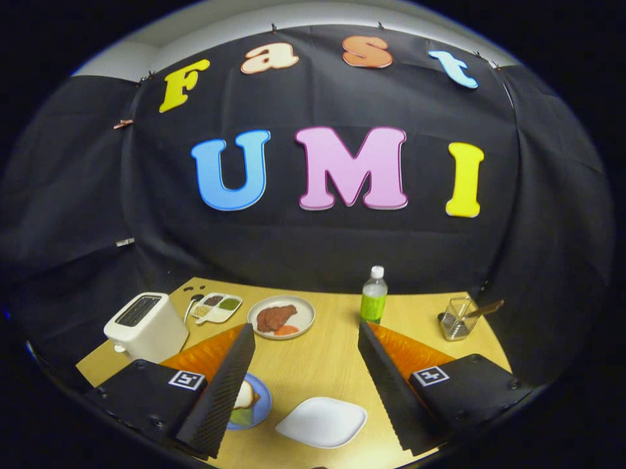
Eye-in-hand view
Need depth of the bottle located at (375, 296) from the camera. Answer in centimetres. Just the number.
45.5

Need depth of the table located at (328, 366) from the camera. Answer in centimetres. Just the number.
39.8

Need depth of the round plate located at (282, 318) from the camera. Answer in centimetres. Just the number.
56.1

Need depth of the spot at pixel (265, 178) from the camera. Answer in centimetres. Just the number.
67.9

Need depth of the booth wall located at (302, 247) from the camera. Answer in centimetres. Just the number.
73.1

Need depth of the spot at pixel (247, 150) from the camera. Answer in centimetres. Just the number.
65.7

